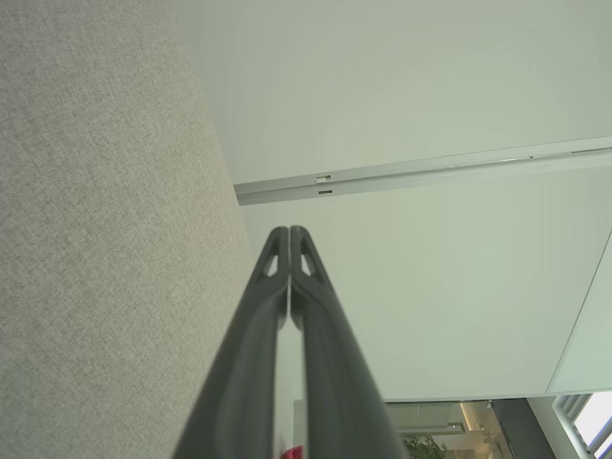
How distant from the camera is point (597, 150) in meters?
0.693

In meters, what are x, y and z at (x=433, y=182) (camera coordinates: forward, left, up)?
(0.773, -0.309, 0.115)

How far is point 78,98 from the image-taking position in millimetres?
168

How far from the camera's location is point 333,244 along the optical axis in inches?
35.46

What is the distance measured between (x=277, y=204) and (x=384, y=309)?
488mm

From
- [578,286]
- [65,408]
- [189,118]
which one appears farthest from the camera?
[578,286]

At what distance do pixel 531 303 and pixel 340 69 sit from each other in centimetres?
85.0

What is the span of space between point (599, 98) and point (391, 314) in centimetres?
73.5

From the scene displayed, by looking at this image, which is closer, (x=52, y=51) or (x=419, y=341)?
(x=52, y=51)

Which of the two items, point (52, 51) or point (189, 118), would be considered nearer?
point (52, 51)

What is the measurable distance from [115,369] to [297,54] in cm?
64.6

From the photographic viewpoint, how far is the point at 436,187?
78.0 centimetres

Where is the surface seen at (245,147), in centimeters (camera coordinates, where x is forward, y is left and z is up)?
(74.6, 14.7, 20.3)

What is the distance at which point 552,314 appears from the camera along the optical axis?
3.127ft

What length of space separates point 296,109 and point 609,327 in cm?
112.0

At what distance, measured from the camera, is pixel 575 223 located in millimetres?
794

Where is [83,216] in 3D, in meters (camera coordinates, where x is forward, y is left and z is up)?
(0.168, 0.129, 0.007)

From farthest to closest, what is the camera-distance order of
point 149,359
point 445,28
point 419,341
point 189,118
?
point 419,341 → point 445,28 → point 189,118 → point 149,359

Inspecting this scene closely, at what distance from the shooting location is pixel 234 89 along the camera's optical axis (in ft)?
2.203

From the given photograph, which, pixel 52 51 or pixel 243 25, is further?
pixel 243 25

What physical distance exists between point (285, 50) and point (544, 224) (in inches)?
29.47

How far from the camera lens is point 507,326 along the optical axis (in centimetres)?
99.2

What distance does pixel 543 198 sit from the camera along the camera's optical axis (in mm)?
766
